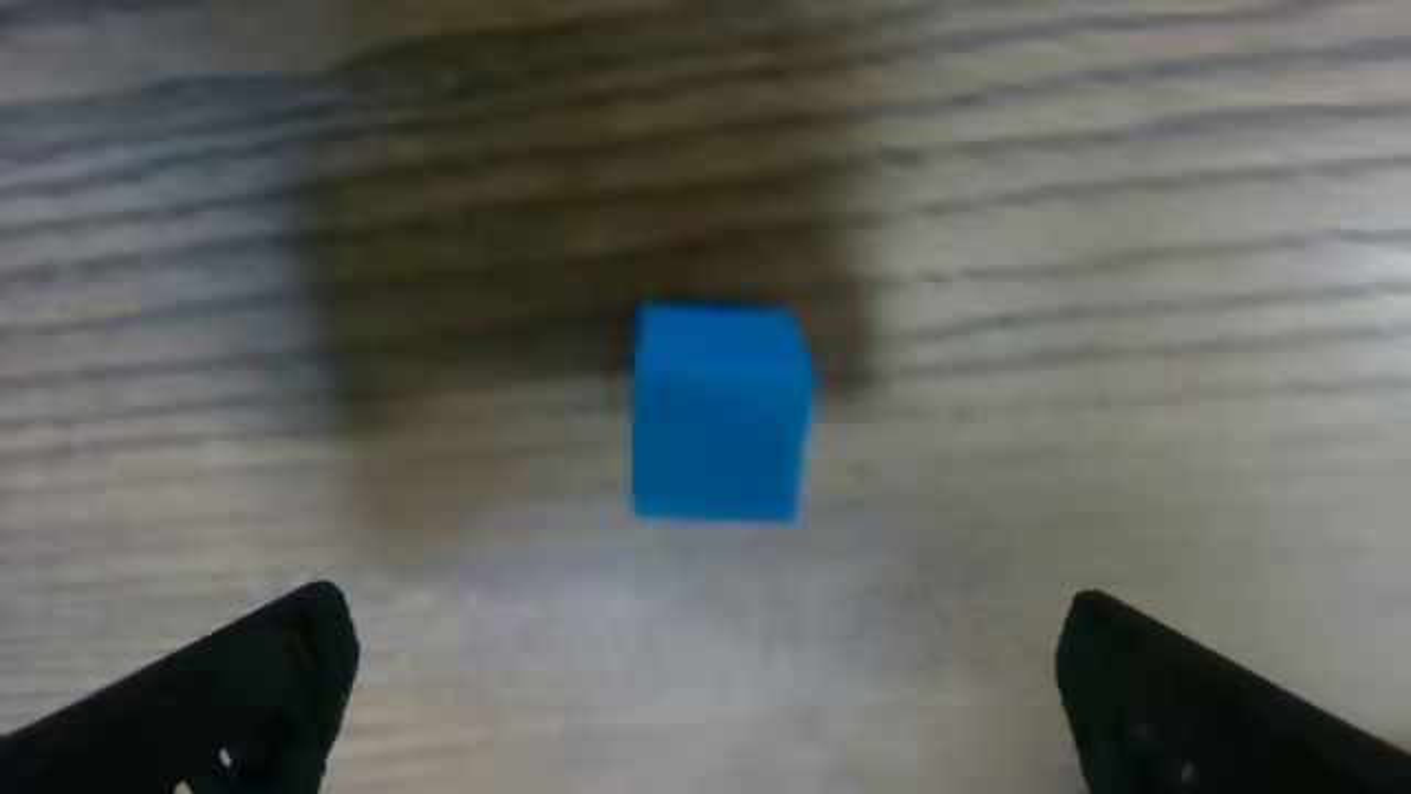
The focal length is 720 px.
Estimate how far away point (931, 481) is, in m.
0.140
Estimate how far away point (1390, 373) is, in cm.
13.3
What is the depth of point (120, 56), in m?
0.102
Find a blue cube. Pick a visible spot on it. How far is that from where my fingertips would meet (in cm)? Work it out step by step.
Where the fingertips would meet: at (704, 626), depth ≈ 9.9 cm
Blue cube: at (722, 398), depth ≈ 10.2 cm
Ahead = object depth - fingertip depth = 10.2 - 9.9 = 0.3 cm
Right of the fingertips ≈ 0.2 cm
Down from the fingertips ≈ -3.1 cm
Distance = √(ahead² + right² + down²) = √(0.3² + 0.2² + (-3.1)²) = 3.1 cm
